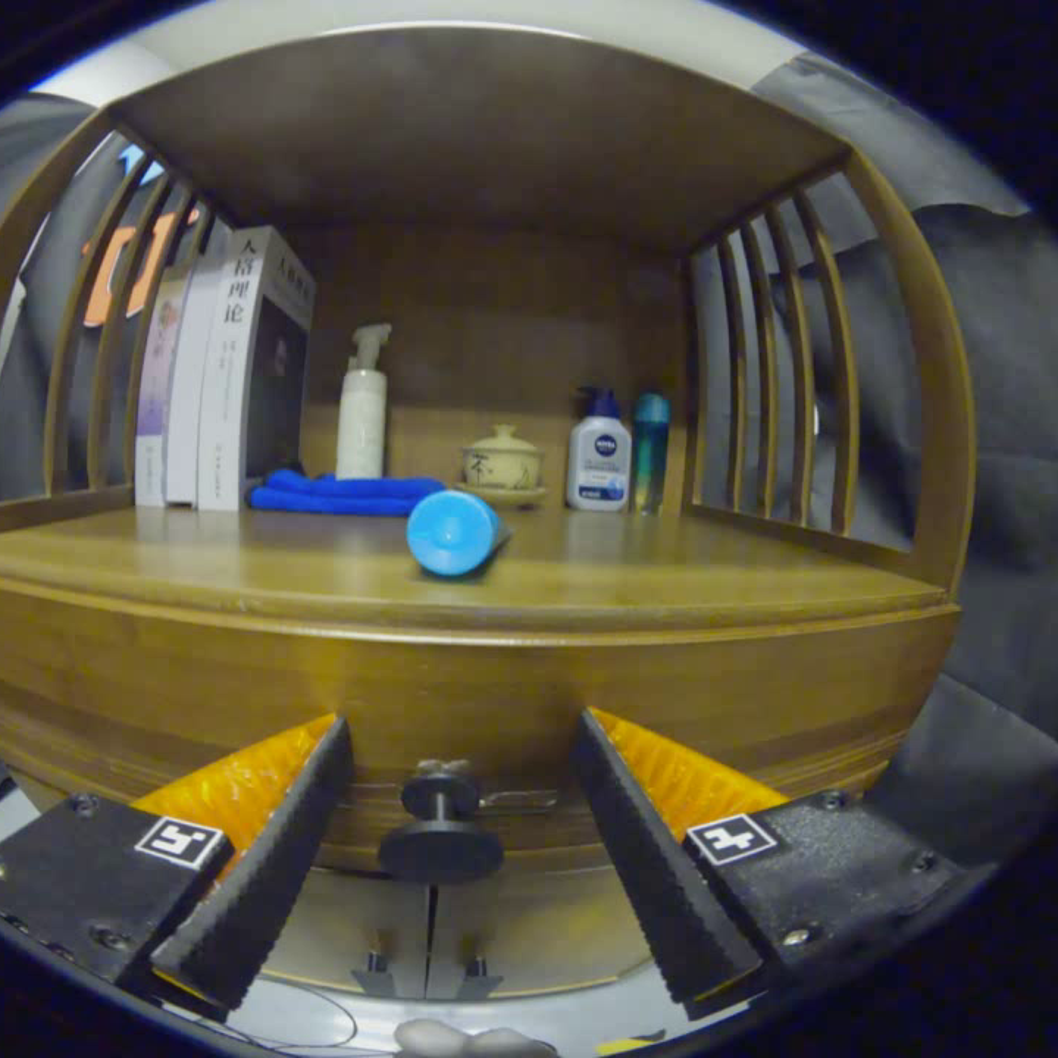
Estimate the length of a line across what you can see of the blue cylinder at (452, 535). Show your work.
True size ≈ 3.4 cm
Opposite edges: (414, 508), (490, 562)
Size in pixels = √((490 - 414)² + (562 - 508)²) = 93 px
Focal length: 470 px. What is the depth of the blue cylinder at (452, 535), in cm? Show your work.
Depth = focal length · true size / size in pixels = 470 · 3.4 / 93 = 17.2 cm
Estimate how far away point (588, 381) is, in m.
0.470
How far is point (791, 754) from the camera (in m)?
0.151
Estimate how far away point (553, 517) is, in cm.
37.6
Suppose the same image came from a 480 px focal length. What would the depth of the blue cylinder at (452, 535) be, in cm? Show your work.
Depth = focal length · true size / size in pixels = 480 · 3.4 / 93 = 17.5 cm
